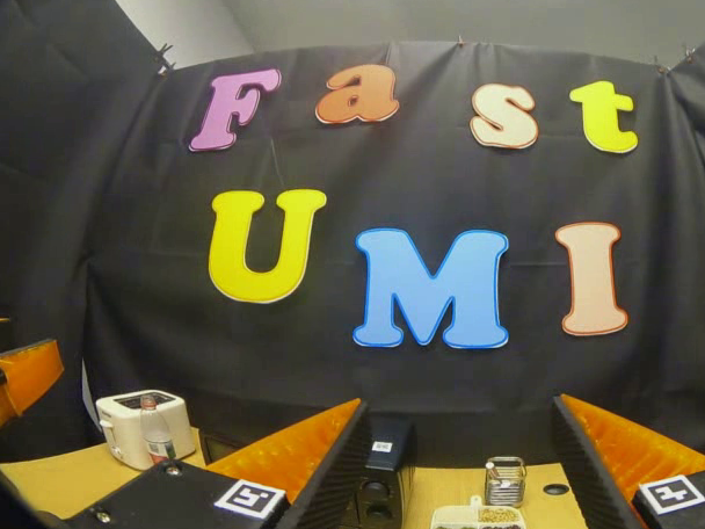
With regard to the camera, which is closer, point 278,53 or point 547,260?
point 547,260

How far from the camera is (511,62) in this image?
0.803 metres

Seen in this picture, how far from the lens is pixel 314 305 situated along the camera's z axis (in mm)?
803

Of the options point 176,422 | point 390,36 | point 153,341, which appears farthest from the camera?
point 390,36

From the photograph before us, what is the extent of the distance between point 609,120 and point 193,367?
1290mm

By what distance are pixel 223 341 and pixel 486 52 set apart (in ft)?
3.599

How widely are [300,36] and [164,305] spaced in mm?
2167

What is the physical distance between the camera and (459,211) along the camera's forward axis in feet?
2.471

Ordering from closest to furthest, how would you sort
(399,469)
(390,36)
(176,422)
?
(399,469) < (176,422) < (390,36)

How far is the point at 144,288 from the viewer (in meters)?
0.941

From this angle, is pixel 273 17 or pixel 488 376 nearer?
pixel 488 376

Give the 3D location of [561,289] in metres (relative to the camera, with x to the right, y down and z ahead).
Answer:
(0.424, 0.063, 0.672)

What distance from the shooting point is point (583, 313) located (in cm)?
65.0

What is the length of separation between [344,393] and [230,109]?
0.911 metres

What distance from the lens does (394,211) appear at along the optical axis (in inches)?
31.07

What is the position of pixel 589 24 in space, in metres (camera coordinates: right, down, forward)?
(0.708, -0.915, 0.791)

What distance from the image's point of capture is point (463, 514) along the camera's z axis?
1.580 feet

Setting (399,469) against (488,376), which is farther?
(488,376)

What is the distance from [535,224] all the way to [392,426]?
54.3cm

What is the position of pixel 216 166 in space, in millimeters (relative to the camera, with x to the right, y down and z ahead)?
(-389, -289, 944)

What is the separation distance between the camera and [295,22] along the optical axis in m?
1.971

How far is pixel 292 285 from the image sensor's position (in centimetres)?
82.2

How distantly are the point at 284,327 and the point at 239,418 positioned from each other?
0.996 ft
